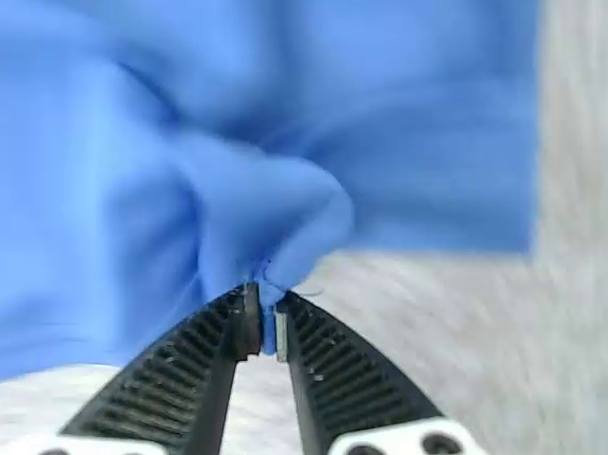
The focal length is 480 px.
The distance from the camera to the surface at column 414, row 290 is 7 inches.
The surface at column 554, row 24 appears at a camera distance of 6 inches.
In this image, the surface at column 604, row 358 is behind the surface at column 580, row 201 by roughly 1 inch.
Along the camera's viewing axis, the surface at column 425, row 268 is 7 inches out.
